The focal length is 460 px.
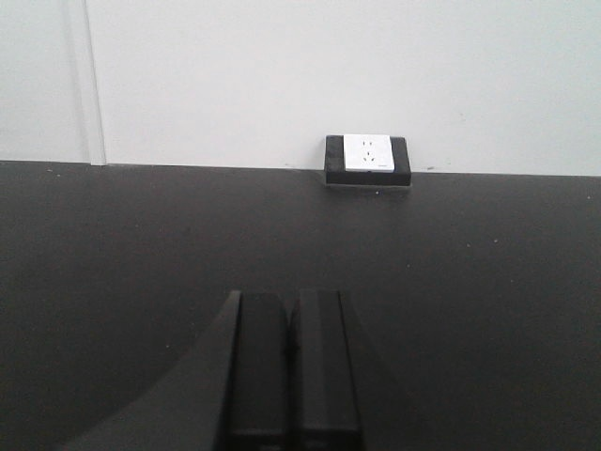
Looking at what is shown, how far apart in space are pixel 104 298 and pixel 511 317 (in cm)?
40.0

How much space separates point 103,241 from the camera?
58.6 cm

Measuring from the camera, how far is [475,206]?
0.731m

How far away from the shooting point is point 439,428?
32.7cm

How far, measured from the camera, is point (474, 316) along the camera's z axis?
455mm

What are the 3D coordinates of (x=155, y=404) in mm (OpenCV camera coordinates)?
(-21, 31, 74)

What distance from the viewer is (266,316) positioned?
0.107m

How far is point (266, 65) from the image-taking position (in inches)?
32.57

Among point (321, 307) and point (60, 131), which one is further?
point (60, 131)

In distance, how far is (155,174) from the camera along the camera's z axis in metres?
0.845

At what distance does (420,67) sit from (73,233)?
620mm

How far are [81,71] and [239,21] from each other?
0.300 m

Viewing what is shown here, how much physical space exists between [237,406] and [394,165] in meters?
0.762

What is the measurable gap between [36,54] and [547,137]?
3.069 ft

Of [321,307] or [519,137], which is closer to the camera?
[321,307]

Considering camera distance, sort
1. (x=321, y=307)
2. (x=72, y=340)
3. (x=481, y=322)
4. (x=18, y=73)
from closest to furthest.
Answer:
(x=321, y=307), (x=72, y=340), (x=481, y=322), (x=18, y=73)

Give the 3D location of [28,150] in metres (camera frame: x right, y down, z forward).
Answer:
(-0.505, -0.107, 0.900)

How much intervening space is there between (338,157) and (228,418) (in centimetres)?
76.5

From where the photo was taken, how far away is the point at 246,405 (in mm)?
80

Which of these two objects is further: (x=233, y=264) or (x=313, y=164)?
(x=313, y=164)

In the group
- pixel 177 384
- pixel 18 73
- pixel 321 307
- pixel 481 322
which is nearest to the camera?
pixel 177 384

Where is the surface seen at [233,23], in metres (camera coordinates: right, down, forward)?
(-0.099, -0.314, 0.803)

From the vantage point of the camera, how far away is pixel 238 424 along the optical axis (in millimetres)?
75
